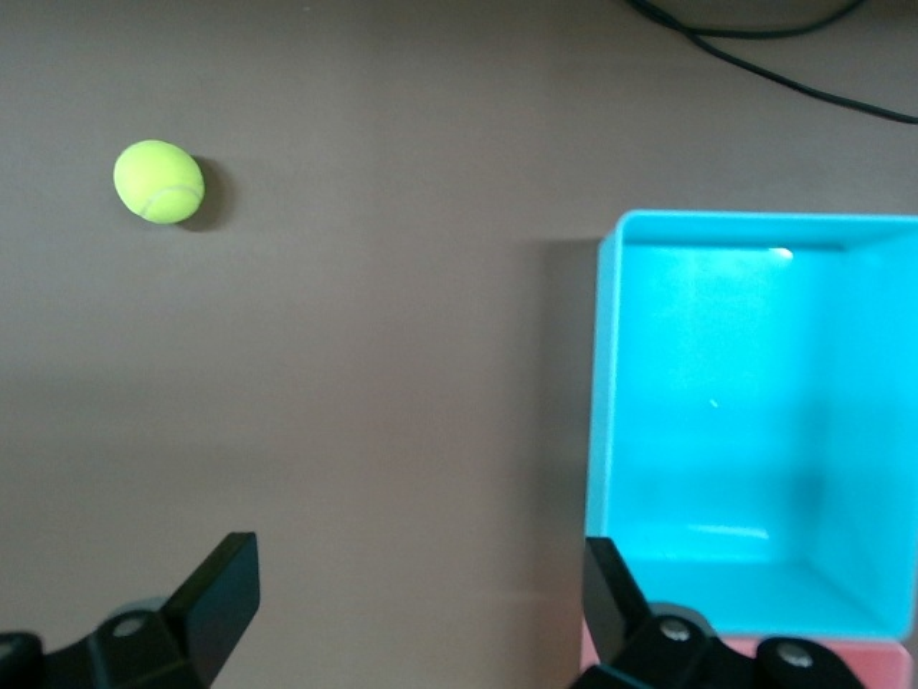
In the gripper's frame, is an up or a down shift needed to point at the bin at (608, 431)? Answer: Down.
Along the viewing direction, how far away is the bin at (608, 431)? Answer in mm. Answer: Approx. 411 mm.
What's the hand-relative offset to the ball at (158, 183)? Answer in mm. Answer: Left 233 mm, up 159 mm and forward 306 mm.
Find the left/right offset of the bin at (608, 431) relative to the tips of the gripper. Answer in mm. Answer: Right 121 mm.
